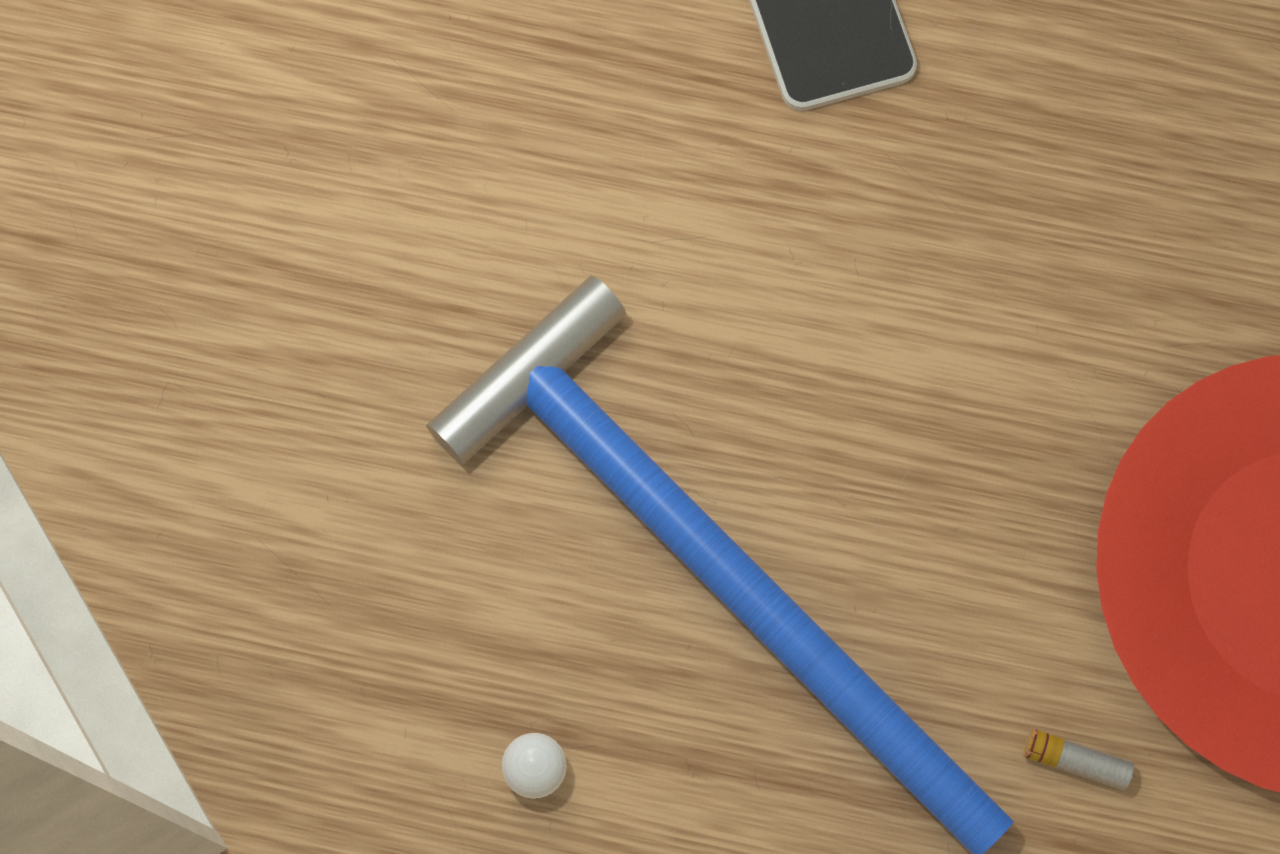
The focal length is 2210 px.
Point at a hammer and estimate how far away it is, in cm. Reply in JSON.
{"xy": [705, 548], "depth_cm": 105.1}
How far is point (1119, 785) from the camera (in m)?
1.039
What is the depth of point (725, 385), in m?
1.098
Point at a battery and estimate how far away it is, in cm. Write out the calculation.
Location: (1079, 759)
Opposite edges: (1026, 742), (1132, 777)
Size in pixels = √((1132 − 1026)² + (777 − 742)²) = 112 px
Actual size ≈ 5.2 cm
Depth = focal length × actual size ÷ size in pixels = 2210 × 5.2 ÷ 112 = 102.6 cm
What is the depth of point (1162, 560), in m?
1.070
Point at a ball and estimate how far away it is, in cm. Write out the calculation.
Location: (534, 765)
Opposite edges: (534, 733), (534, 797)
Size in pixels = 797 − 733 = 64 px
Actual size ≈ 2.9 cm
Depth = focal length × actual size ÷ size in pixels = 2210 × 2.9 ÷ 64 = 100.1 cm
